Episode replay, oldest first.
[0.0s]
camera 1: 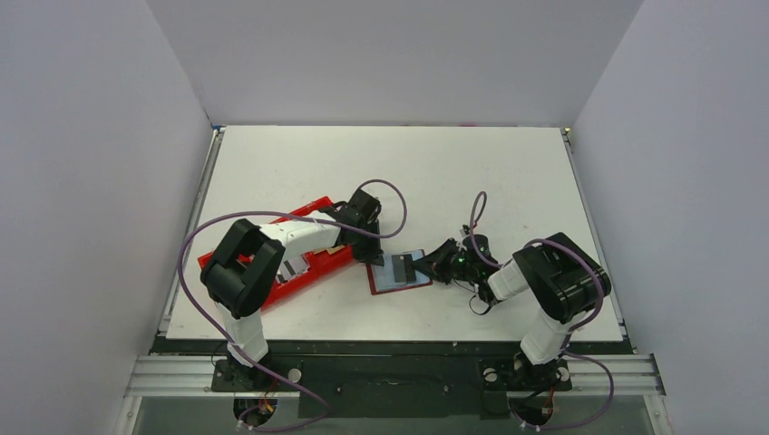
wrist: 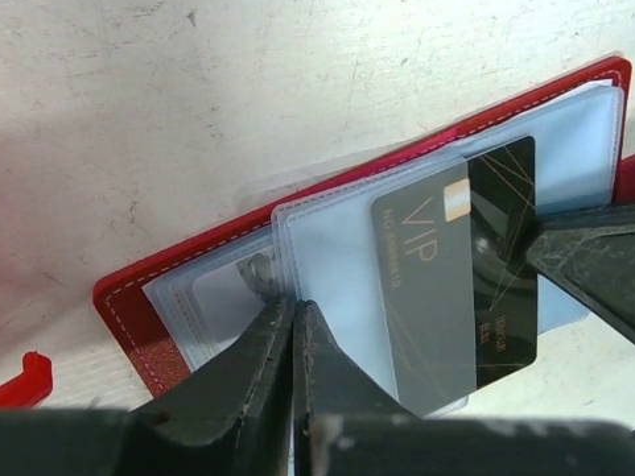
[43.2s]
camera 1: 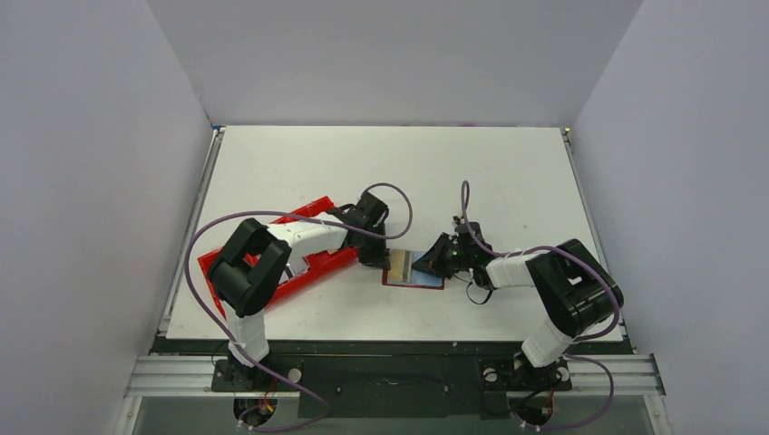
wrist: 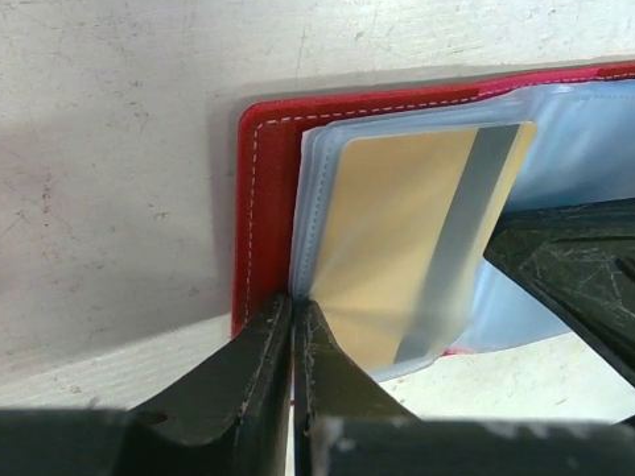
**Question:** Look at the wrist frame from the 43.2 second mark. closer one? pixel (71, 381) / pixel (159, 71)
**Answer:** It's pixel (159, 71).

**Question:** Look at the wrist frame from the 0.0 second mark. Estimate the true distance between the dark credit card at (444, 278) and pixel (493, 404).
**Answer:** About 10.5 cm.

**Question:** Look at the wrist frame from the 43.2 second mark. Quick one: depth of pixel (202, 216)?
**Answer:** It's 13.0 cm away.

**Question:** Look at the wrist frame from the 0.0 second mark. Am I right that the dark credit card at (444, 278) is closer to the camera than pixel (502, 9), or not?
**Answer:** no

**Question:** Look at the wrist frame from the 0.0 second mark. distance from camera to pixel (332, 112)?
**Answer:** Estimated at 13.6 cm.

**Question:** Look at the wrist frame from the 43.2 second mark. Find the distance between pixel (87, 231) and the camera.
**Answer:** Pixel (87, 231) sits about 12.0 cm away.

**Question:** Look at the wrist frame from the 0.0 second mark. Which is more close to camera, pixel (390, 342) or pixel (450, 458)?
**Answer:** Pixel (450, 458) is closest.

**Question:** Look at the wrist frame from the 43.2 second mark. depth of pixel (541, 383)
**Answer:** Approximately 26.0 cm.

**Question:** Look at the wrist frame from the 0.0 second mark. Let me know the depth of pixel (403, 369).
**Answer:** Somewhere near 18.4 cm.

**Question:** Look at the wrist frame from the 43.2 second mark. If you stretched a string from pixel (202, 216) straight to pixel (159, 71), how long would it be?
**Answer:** Around 3.5 cm, point to point.

